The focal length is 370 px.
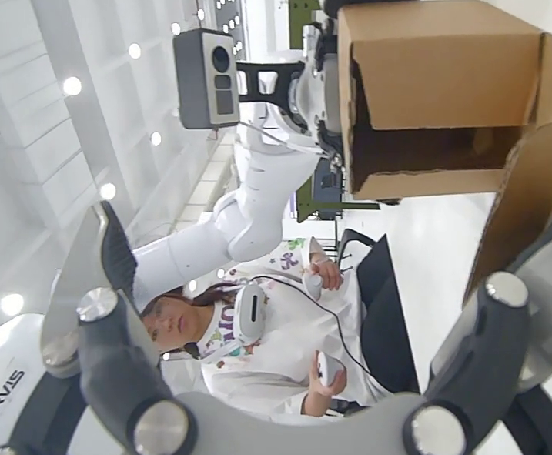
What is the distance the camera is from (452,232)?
0.259 meters

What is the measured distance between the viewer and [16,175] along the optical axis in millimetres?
4577

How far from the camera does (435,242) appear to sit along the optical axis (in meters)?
0.307

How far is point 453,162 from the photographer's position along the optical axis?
0.148 m

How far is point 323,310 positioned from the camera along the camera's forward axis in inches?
40.78

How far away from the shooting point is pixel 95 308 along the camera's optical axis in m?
0.084

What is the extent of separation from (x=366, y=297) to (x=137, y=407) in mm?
986

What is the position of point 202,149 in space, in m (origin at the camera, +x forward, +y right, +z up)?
(7.041, -1.395, 1.525)

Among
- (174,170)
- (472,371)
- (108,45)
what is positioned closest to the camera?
(472,371)

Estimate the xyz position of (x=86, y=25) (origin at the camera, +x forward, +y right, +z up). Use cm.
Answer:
(463.8, -248.9, 263.1)

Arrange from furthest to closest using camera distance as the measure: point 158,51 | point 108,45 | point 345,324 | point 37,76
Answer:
point 158,51 > point 108,45 > point 37,76 > point 345,324

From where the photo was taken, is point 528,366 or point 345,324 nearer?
point 528,366

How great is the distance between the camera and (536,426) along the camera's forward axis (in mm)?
75

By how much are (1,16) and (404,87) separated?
17.491 ft

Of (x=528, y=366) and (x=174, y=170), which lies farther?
(x=174, y=170)

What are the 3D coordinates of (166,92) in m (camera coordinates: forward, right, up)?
(6.277, -1.898, 2.348)

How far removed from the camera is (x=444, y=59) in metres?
0.121

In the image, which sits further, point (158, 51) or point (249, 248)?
point (158, 51)

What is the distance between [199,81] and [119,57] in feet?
19.616

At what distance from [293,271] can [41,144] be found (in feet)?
15.502

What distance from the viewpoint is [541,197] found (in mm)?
99

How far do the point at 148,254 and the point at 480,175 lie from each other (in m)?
0.591

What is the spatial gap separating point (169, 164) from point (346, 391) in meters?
6.234
